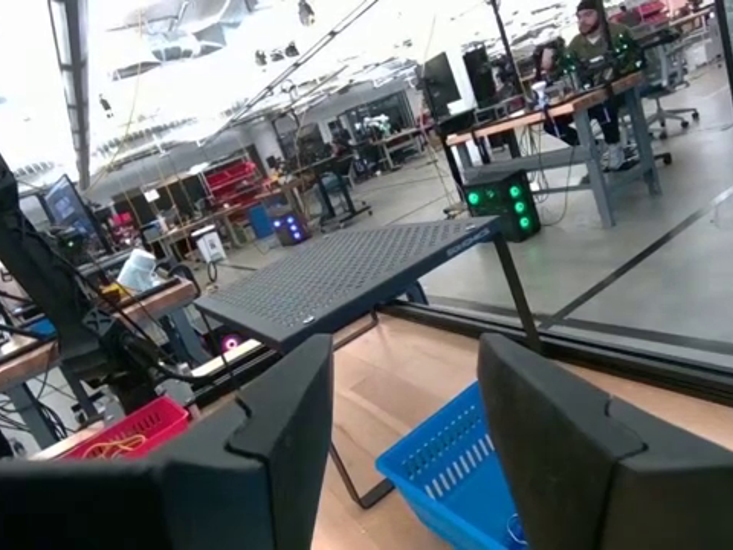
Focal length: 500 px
farthest of the spot at (713, 95) and the spot at (564, 136) ... The spot at (713, 95)
depth reading for the spot at (132, 43) ... 3.99 metres
the spot at (132, 43) to the spot at (280, 232) straight line ... 1.96 metres
depth at the spot at (280, 232) ... 4.61 metres
